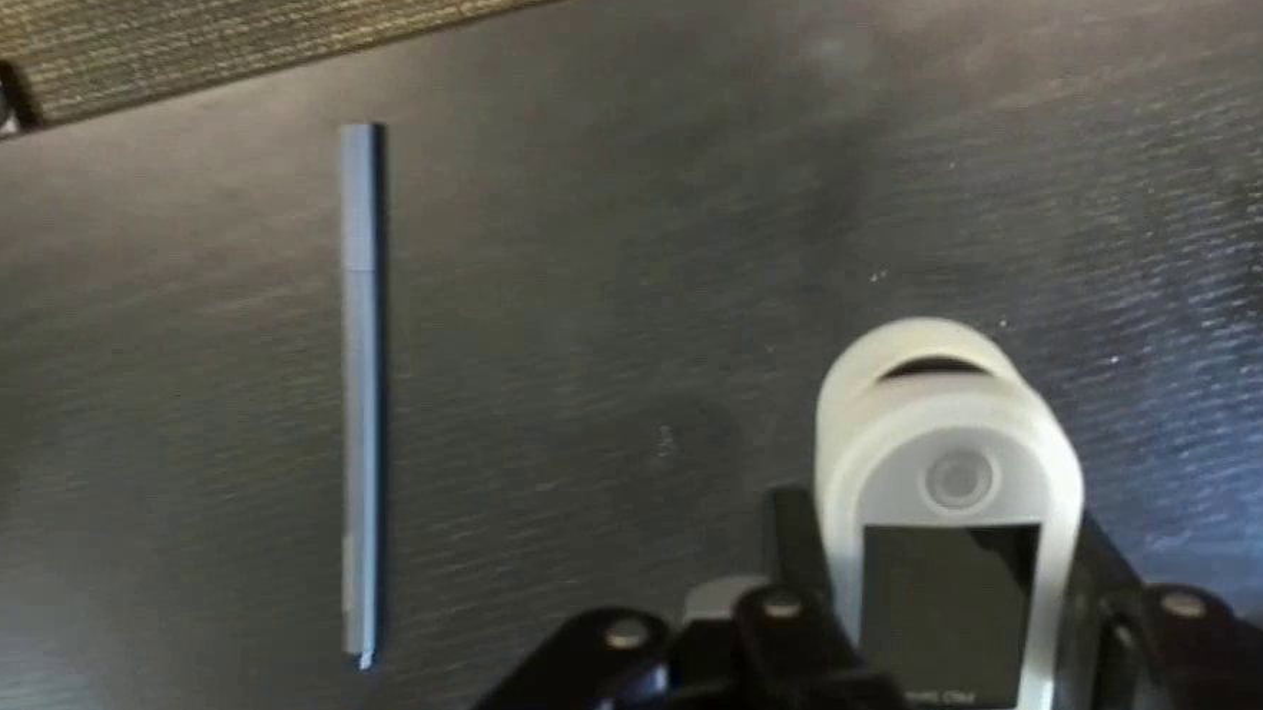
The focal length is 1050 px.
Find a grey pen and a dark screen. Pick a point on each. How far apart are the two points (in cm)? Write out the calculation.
Grey pen: at (361, 394), depth ≈ 29.4 cm
Dark screen: at (951, 613), depth ≈ 14.7 cm
Difference in the image plane ≈ 14.0 cm
Depth difference = 29.4 − 14.7 = 14.7 cm
Total distance = √(difference in the image plane² + depth difference²) = √(14.0² + 14.7²) = 20.3 cm
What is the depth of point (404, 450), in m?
0.30
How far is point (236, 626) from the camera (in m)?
0.32
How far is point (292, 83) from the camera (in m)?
0.26
